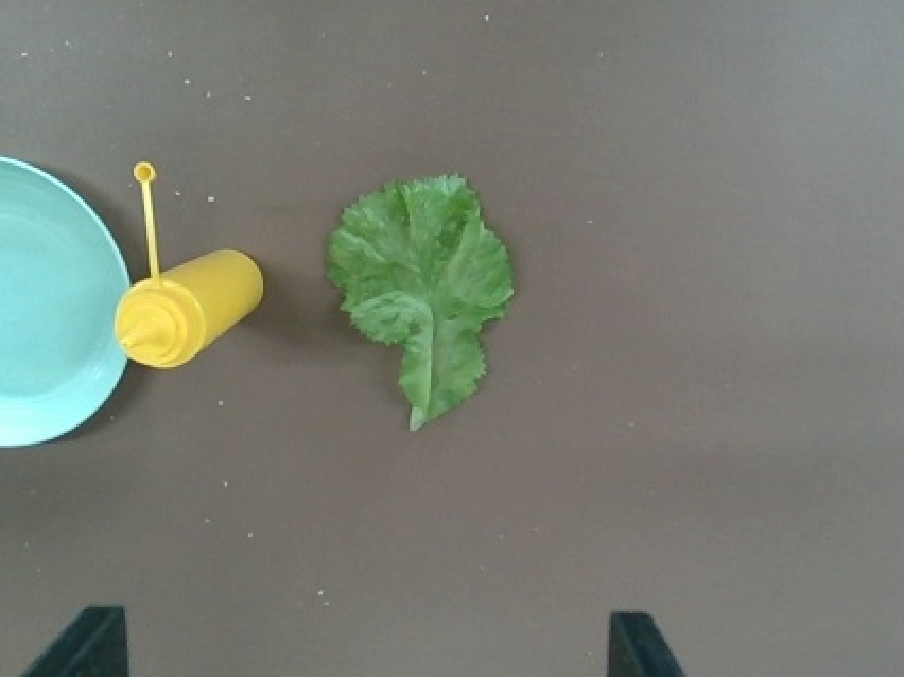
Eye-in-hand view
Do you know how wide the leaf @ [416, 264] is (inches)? Around 4.3 inches.
